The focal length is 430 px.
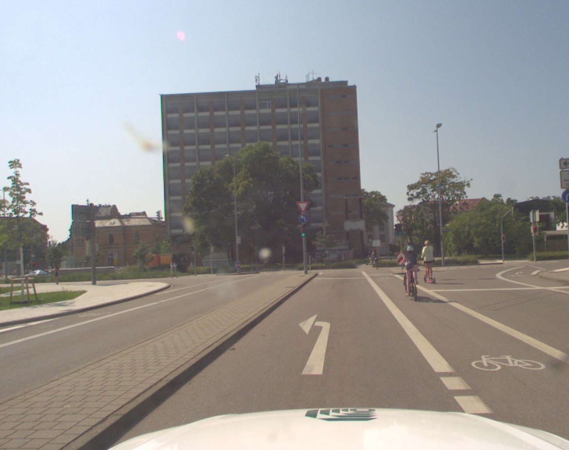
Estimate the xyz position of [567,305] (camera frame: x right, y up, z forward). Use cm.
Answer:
(725, -202, 1002)

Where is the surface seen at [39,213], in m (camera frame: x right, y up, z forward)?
(-10.34, 0.42, 19.78)

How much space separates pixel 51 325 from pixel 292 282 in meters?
10.4

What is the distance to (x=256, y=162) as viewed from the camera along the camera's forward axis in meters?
66.8

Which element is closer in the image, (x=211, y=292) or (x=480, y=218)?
(x=211, y=292)

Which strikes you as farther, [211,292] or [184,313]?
[211,292]

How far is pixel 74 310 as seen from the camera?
13.9 metres

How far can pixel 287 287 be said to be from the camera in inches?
660

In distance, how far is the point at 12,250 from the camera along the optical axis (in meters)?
18.3

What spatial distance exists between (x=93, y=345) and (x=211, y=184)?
59.6 m

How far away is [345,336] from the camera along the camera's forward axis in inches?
297

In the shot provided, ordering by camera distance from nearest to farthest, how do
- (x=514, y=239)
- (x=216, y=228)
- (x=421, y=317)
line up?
(x=421, y=317), (x=514, y=239), (x=216, y=228)

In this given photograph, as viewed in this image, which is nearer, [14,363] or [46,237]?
[14,363]

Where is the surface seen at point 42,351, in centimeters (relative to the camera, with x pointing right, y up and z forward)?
(-412, -218, 786)

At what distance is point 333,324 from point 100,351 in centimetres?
424

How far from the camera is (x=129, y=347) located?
6.79 m

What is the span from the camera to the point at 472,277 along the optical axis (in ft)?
68.9

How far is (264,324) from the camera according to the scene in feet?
30.0

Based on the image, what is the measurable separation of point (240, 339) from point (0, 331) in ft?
22.8

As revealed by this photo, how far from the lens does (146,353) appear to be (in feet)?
20.7

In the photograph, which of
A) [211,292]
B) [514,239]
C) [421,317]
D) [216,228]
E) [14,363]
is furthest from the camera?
[216,228]

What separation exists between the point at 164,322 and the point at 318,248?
55696 mm

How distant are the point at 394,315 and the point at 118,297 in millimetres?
12566
